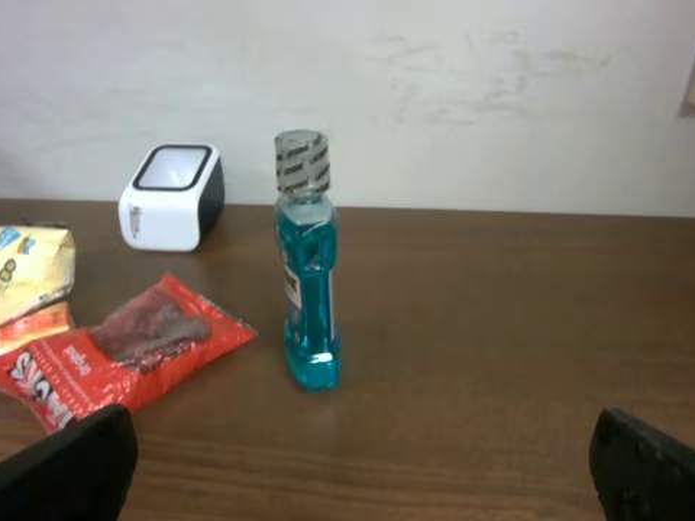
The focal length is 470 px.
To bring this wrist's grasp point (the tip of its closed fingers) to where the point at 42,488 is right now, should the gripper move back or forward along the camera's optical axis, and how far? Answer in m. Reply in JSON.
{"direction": "back", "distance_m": 0.025}

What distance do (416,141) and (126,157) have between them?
0.387 metres

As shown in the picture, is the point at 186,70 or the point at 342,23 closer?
the point at 342,23

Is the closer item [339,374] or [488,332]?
[339,374]

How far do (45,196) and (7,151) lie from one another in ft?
0.238

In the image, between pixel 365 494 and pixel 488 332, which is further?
pixel 488 332

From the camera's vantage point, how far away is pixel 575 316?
16.21 inches

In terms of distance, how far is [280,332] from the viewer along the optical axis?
0.402 m

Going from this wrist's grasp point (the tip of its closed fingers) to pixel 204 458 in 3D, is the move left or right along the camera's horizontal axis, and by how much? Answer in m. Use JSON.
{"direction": "left", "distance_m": 0.091}

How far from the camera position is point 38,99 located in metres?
0.610

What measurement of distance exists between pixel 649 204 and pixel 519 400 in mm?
414

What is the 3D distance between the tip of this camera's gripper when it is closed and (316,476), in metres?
0.208

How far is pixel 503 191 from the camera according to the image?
604 mm

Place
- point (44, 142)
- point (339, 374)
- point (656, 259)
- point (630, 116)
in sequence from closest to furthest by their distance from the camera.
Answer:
1. point (339, 374)
2. point (656, 259)
3. point (630, 116)
4. point (44, 142)

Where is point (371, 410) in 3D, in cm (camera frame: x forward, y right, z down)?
(32.3, 1.7, 10.3)

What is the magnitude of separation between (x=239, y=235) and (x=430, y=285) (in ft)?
0.796

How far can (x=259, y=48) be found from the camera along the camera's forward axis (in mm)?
551

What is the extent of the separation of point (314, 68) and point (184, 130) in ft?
0.623

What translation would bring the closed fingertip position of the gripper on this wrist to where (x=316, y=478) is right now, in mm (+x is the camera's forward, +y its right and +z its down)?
(183, -21, 94)

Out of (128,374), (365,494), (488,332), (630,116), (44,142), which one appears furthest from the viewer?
(44,142)

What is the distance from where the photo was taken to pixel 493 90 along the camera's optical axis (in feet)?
1.785

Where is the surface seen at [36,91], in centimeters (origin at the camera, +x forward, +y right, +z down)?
(60.6, -39.6, -21.6)

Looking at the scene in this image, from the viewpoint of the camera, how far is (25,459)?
0.070 m

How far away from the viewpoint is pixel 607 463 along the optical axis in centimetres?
8.7

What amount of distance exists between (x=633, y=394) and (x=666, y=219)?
14.26 inches

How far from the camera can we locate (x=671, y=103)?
0.527 m

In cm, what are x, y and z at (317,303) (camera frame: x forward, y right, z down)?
(30.3, -1.9, 2.7)
